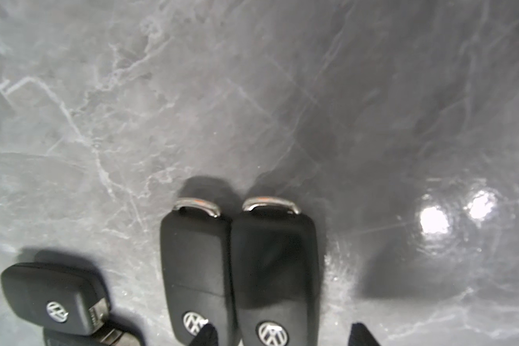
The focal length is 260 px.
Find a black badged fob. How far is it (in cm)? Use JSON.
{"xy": [57, 296], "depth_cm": 13.7}
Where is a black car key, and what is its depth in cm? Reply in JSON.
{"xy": [272, 237], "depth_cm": 9.3}
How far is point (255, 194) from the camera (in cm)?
10.6
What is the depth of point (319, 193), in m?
0.098
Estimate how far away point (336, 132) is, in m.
0.090
